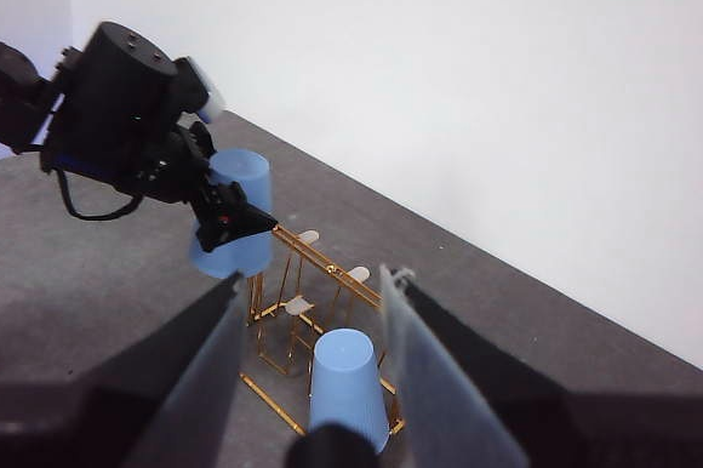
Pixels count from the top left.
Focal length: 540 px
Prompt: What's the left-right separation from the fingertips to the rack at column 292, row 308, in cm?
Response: 3.2 centimetres left

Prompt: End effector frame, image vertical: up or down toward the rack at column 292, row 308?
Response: down

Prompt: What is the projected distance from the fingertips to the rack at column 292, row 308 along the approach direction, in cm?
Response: 36.1 centimetres

